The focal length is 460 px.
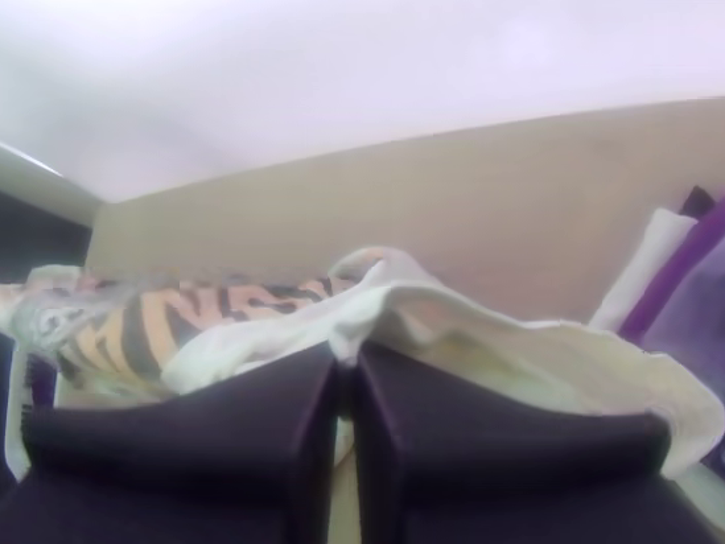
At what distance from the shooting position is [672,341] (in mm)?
207

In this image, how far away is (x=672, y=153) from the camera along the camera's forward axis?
1.040 feet

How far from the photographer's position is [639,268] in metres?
0.272

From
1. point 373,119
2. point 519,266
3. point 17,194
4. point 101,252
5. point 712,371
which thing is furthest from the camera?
point 17,194

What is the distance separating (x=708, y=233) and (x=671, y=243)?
0.032 m

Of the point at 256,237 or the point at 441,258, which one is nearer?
the point at 441,258

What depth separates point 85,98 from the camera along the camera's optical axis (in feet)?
2.092

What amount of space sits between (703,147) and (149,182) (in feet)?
3.445

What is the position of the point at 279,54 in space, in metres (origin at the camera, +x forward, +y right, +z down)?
(0.513, -0.103, -0.270)

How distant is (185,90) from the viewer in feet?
1.980

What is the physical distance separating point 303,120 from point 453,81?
0.811ft

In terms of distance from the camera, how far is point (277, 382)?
0.069m

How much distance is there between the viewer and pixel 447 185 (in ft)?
1.413

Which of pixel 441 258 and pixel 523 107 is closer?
pixel 441 258

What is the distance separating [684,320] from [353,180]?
369 millimetres

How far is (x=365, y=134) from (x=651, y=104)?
427 mm

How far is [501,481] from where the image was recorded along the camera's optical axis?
40 mm

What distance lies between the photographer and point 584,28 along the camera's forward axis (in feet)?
1.280

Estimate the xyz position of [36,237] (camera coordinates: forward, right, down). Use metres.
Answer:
(1.455, -1.288, -0.109)

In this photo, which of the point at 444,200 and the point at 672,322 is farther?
the point at 444,200

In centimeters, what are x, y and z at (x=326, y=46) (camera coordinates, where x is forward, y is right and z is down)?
(49.1, -4.2, -26.7)

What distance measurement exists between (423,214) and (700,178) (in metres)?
0.266

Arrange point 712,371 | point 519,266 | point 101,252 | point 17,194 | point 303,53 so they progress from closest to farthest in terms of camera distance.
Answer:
point 712,371 < point 519,266 < point 303,53 < point 101,252 < point 17,194
